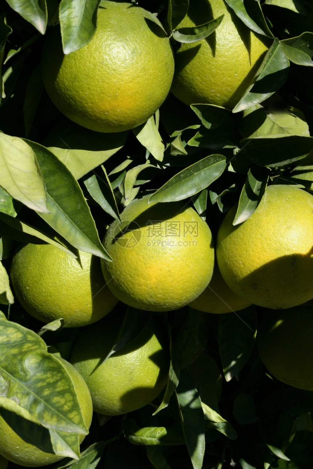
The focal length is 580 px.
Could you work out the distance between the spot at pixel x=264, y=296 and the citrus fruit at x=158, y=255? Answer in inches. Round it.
3
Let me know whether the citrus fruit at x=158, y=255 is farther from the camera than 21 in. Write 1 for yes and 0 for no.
0
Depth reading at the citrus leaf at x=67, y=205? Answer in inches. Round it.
15
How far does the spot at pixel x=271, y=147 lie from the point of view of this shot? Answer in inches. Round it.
16
